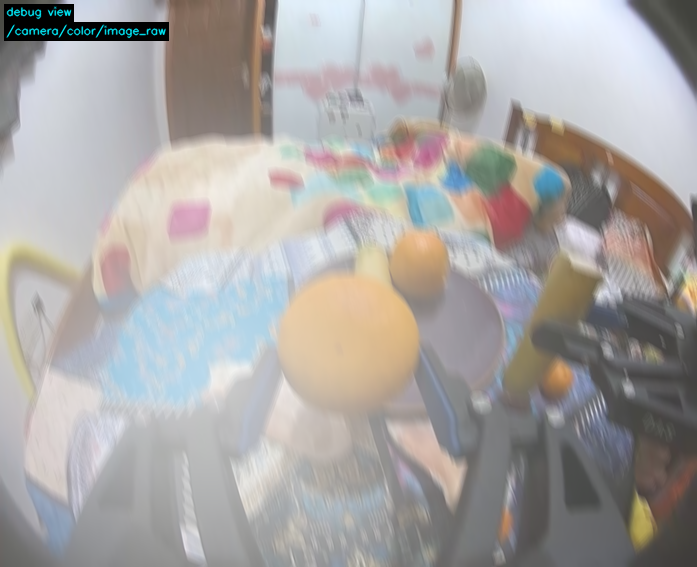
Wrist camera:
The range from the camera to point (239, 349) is 8 inches.
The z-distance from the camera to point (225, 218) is 17 inches.
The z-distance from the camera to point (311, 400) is 4 inches.
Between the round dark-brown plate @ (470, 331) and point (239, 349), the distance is 8 inches.
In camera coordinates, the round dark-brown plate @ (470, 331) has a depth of 9 inches.
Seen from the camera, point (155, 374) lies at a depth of 7 inches.
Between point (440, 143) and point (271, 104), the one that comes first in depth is point (440, 143).
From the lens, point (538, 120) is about 40 inches away.
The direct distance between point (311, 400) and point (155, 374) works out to 7 inches.
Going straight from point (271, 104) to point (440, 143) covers 56 inches.
